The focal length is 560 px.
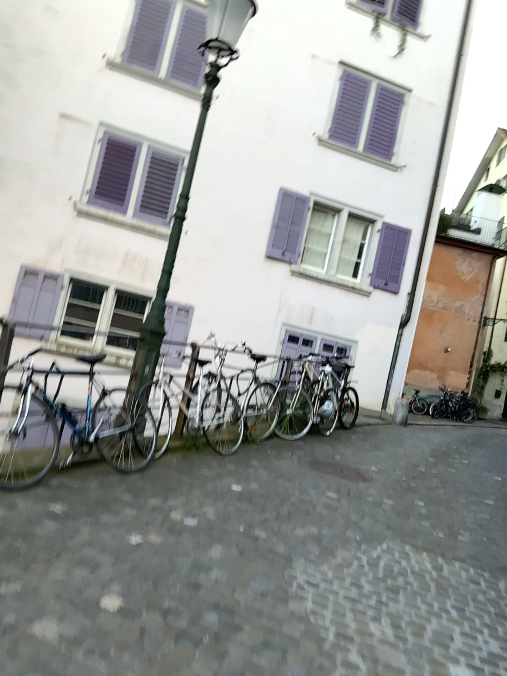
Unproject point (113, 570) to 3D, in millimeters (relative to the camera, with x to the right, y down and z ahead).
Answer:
(-637, 1098, 2588)

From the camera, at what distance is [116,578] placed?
99.2 inches

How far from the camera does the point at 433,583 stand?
3271 millimetres

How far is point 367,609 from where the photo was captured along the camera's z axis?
2752 mm

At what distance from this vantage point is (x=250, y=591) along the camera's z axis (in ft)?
8.75

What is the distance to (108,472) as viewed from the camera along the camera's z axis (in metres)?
4.00

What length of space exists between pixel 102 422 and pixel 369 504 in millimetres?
2239

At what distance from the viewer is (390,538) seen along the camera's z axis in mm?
3889

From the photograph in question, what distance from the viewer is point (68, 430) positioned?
3.91 metres

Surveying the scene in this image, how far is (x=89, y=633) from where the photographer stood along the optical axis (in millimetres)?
2080

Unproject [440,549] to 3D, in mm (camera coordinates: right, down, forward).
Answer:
(1310, 1520, 3928)

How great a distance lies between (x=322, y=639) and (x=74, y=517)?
1469 millimetres

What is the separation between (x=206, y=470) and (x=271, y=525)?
3.59 feet

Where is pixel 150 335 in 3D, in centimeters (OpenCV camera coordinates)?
(-88, 4, 486)

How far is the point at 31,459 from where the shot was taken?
12.2ft
